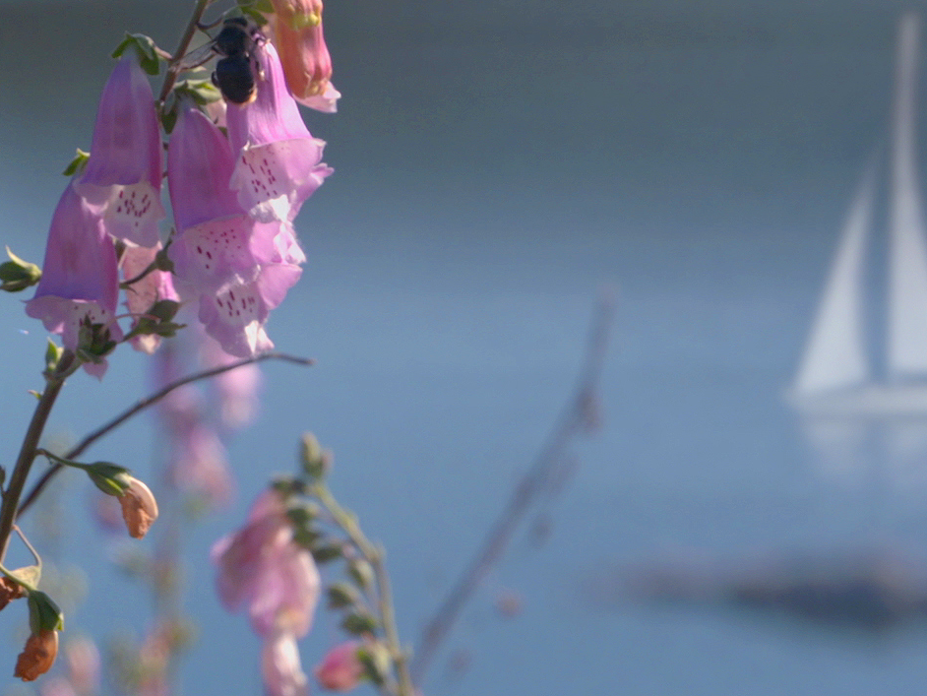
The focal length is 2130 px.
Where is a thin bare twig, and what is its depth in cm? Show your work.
Pixel: (529, 484)
Edges: (420, 673), (612, 287)
Span in the image = √((612 - 420)² + (673 - 287)²) = 431 px
Actual span ≈ 15.2 cm
Distance = focal length × actual span / span in the image = 2130 × 15.2 / 431 = 75.1 cm
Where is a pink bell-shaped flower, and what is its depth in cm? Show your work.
Pixel: (225, 242)
Edges: (186, 112), (257, 352)
Span in the image = √((257 - 186)² + (352 - 112)²) = 250 px
Actual span ≈ 6.1 cm
Distance = focal length × actual span / span in the image = 2130 × 6.1 / 250 = 52.0 cm
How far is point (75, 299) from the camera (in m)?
0.517
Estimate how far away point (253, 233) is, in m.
0.519
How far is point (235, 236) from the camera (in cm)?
51.8
